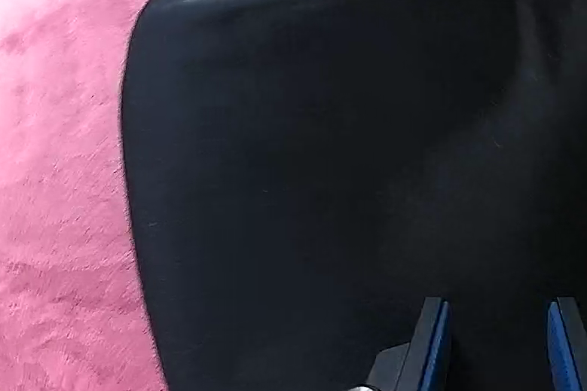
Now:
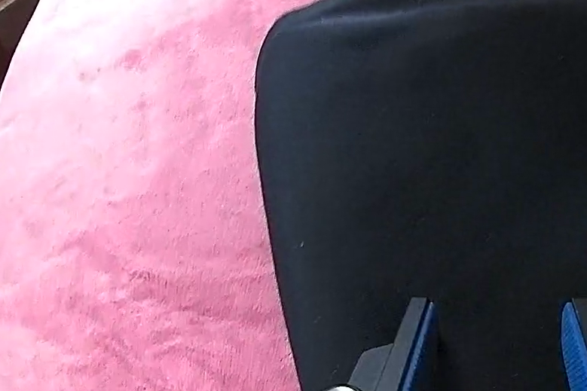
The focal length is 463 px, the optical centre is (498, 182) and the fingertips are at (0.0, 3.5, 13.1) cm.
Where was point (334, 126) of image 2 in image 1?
[201, 106]
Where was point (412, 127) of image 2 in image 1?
[275, 107]
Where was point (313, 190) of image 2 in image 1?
[178, 171]
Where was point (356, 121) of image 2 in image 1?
[222, 101]
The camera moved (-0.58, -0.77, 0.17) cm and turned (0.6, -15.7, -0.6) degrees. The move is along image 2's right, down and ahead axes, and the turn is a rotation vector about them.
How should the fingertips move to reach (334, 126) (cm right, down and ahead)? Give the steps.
In image 1: (201, 106)
Lens distortion: too large to triangulate
Estimated depth ≈ 18.2 cm
Right of the camera ≈ -6.7 cm
Down from the camera ≈ -2.3 cm
From the fingertips = (right, down, depth) - fingertips = (-6.7, -2.3, 18.2) - (0.0, 3.5, 13.1) = (-6.7, -5.8, 5.1) cm
Between the fingers? no
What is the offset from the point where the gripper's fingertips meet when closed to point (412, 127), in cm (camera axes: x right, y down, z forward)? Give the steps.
In image 1: (275, 107)
Lens distortion: too large to triangulate
Estimated depth ≈ 18.4 cm
Right of the camera = (x - centre x) * depth / focal length = (412 - 498) * 18.4 / 463 = -3.4 cm
Down from the camera = (y - centre y) * depth / focal length = (127 - 182) * 18.4 / 463 = -2.2 cm
From the fingertips = (right, down, depth) - fingertips = (-3.4, -2.2, 18.4) - (0.0, 3.5, 13.1) = (-3.4, -5.7, 5.3) cm
Between the fingers? no
